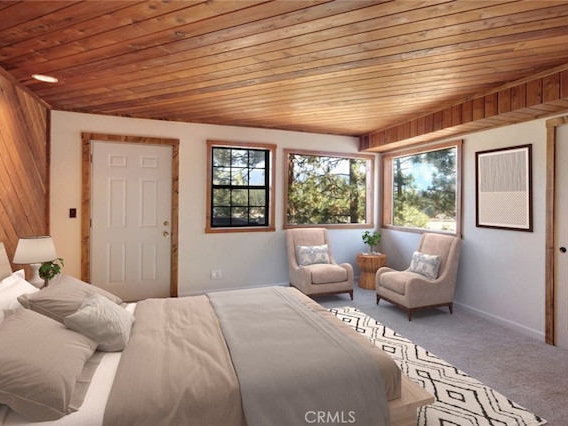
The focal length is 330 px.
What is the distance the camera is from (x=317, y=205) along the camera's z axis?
535cm

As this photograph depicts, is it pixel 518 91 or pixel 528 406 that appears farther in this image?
pixel 518 91

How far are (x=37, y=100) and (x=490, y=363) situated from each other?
202 inches

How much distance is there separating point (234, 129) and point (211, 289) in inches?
90.3

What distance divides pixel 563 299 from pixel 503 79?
2.15m

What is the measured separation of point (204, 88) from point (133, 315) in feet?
7.00

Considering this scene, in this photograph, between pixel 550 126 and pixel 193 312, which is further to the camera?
pixel 550 126

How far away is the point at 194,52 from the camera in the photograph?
7.91 ft

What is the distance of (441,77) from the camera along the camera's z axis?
2.81 meters

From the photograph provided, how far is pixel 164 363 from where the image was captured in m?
1.64

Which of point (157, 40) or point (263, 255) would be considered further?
point (263, 255)

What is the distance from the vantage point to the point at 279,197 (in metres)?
4.96

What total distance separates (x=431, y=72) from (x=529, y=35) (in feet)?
2.42

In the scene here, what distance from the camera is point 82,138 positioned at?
4.08m

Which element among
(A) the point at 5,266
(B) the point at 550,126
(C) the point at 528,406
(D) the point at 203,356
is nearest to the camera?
(D) the point at 203,356

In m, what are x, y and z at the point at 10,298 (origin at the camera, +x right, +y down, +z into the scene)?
(-1.67, 0.53, 2.08)

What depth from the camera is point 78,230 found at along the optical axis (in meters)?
4.12

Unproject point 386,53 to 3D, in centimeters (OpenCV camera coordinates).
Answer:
(75, -116, 234)

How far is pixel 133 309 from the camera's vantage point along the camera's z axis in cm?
255

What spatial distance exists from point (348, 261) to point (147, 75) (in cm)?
392

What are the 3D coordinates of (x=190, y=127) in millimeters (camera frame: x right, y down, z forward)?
(-1267, -1164, 4509)

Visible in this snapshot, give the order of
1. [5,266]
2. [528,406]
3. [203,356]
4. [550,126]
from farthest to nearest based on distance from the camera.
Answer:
[550,126]
[5,266]
[528,406]
[203,356]

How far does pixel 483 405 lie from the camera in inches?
84.0
